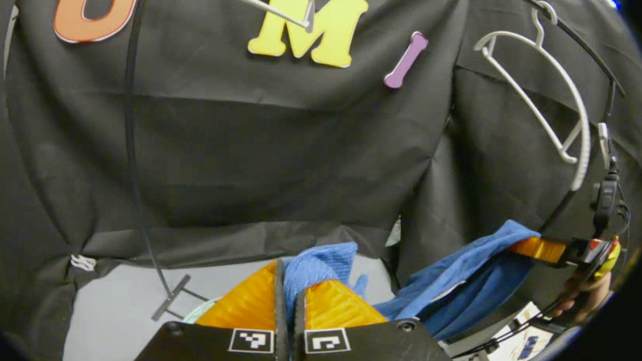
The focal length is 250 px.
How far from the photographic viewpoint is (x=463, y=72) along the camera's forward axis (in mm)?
776

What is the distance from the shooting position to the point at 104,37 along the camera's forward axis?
0.32 m

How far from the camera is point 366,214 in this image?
1.12 m

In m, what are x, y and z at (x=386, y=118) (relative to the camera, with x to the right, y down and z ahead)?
(0.240, -0.246, 0.844)

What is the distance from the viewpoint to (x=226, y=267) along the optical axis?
3.108 ft

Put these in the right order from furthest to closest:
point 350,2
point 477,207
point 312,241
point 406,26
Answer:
1. point 312,241
2. point 477,207
3. point 406,26
4. point 350,2

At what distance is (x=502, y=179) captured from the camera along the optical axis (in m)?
0.70

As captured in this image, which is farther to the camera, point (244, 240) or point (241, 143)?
point (244, 240)

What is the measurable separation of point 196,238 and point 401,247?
0.89 m

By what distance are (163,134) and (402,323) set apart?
679 millimetres

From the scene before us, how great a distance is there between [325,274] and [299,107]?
0.61 meters

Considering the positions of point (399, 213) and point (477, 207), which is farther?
point (399, 213)

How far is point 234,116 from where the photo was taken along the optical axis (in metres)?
0.61

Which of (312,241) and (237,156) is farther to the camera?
(312,241)

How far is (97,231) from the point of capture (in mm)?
654

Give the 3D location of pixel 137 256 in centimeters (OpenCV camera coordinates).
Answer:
(-75.0, 39.3, 79.8)

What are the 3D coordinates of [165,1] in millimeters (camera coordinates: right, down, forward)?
(-345, -460, 341)

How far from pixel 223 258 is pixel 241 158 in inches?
20.12

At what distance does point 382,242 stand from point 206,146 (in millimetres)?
954

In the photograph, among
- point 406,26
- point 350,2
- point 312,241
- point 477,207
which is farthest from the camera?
point 312,241

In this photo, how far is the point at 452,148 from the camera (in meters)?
0.92

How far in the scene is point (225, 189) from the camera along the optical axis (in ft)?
2.45

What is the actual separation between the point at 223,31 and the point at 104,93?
14.27 inches
